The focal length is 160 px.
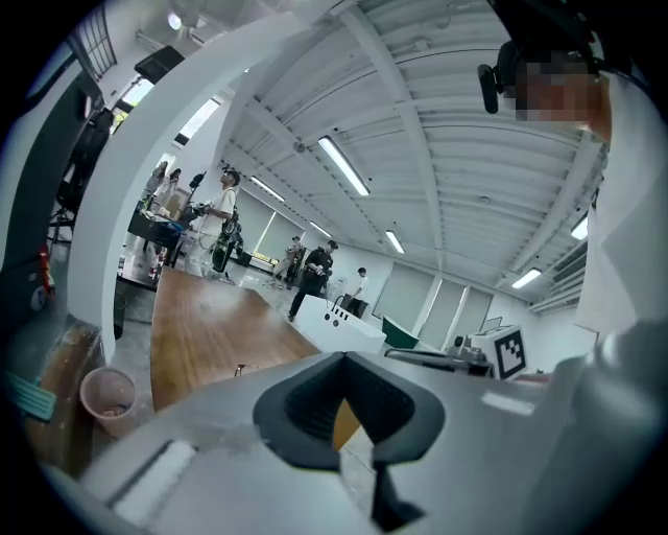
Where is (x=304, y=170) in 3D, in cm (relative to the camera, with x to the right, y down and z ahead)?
(-76.1, -216.7, 306.0)

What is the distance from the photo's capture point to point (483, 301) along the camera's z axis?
130.18 inches

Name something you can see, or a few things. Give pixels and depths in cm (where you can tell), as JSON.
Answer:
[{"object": "glasses", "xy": [241, 369]}, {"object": "table", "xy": [208, 324], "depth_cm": 42.8}]

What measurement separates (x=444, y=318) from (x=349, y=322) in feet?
10.23

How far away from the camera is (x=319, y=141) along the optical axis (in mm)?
1681

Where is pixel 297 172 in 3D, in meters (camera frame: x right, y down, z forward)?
(-0.944, -2.231, 3.215)

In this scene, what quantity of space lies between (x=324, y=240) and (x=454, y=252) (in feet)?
12.36

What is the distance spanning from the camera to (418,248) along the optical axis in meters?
4.03

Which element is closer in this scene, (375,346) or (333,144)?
(333,144)

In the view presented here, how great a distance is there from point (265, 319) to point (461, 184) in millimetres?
2666

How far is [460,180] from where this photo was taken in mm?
1631

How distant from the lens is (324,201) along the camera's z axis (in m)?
4.15

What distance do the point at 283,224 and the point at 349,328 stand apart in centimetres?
385.9

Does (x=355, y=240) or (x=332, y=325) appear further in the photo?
(x=355, y=240)

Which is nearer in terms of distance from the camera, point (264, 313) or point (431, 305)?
point (264, 313)

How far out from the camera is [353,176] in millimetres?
2145

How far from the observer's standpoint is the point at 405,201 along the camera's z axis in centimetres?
268.2

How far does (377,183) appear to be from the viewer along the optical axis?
256.5 cm
